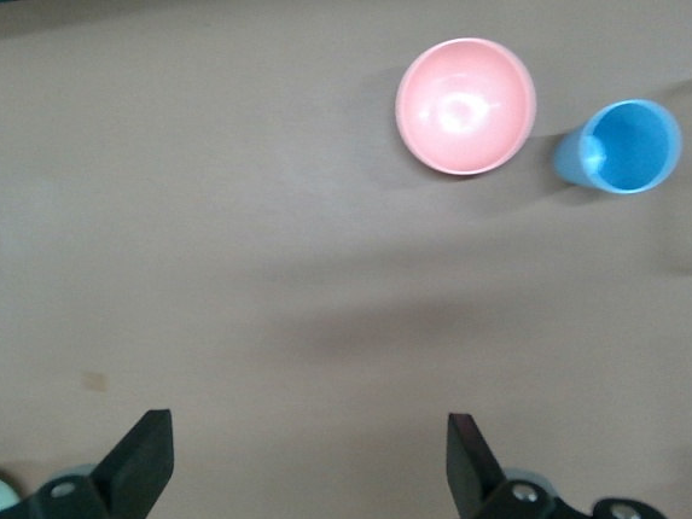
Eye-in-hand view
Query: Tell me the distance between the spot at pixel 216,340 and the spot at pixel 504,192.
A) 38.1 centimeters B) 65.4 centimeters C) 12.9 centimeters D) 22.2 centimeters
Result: A
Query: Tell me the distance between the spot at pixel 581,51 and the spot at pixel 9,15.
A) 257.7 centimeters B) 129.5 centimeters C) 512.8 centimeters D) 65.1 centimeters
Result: D
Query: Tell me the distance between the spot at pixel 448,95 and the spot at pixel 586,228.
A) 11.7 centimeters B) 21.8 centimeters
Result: B
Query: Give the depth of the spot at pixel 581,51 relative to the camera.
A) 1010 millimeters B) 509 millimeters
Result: B
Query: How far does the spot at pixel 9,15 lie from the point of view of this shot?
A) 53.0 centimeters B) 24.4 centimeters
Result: A
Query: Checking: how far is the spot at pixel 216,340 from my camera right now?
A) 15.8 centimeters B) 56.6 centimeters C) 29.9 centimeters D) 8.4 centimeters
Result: B
